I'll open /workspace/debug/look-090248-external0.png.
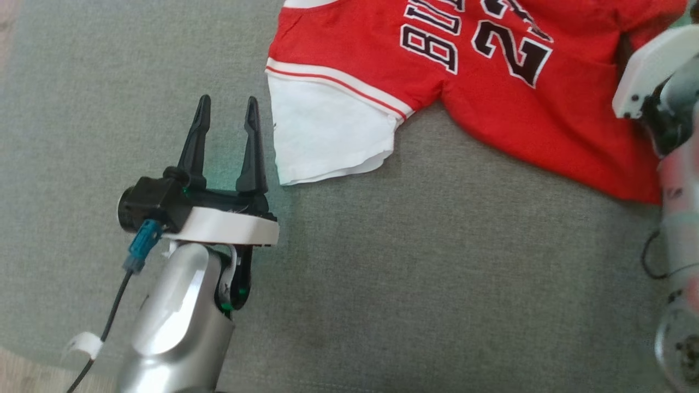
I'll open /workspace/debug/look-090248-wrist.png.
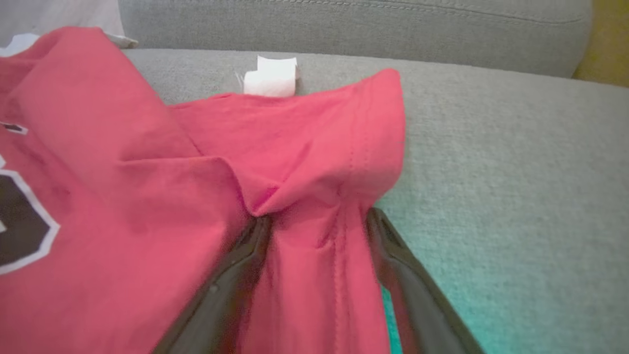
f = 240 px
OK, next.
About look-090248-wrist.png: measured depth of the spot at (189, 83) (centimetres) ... 14.6
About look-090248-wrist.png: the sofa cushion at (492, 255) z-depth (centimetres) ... 8.8
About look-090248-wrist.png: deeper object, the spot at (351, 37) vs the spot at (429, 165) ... spot at (351, 37)
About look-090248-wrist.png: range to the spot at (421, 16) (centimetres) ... 23.0
